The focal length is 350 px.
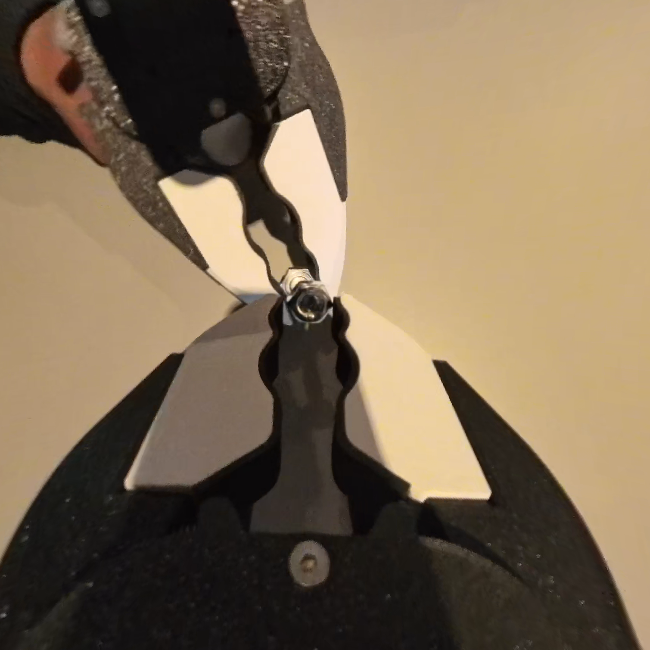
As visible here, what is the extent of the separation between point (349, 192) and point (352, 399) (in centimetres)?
18.2

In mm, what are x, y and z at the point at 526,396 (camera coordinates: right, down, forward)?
(117, 42, 210)

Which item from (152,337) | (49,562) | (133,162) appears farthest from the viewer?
(152,337)

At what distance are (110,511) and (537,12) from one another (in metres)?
0.379

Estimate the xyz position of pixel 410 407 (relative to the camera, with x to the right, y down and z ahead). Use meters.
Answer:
(0.019, 0.018, 0.079)

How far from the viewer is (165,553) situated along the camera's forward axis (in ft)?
0.159

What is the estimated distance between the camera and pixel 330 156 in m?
0.147

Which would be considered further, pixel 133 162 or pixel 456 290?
pixel 456 290

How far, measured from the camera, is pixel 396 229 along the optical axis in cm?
22.6

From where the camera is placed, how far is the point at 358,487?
73mm

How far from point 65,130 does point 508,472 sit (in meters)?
0.298

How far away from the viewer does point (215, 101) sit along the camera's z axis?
0.123 m

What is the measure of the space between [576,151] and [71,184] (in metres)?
0.339

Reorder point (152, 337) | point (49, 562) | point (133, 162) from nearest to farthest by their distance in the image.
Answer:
point (49, 562)
point (133, 162)
point (152, 337)

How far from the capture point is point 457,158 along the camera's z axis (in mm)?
236

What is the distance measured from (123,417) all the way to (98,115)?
0.111 m

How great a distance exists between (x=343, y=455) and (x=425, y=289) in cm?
16.6

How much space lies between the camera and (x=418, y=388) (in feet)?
0.275

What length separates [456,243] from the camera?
0.739 feet

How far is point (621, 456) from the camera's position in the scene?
206 mm

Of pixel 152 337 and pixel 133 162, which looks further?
pixel 152 337

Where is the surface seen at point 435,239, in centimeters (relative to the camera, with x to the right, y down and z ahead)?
(7.0, -5.5, 22.5)

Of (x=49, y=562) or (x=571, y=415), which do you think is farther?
(x=571, y=415)
